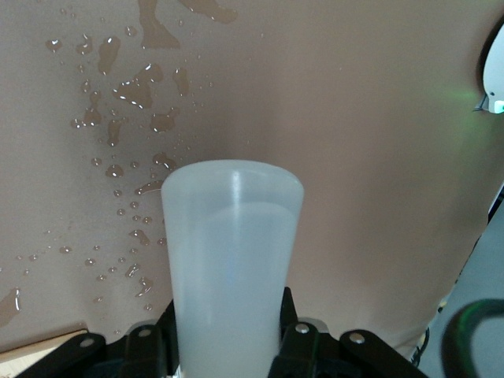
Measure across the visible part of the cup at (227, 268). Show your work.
Physical span: about 5.0 cm
Endpoints: (170, 268), (287, 268)
Span in the image = 287 - 170 = 117 px
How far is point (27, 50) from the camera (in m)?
0.24
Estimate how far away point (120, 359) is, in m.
0.11
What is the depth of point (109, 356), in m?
0.11
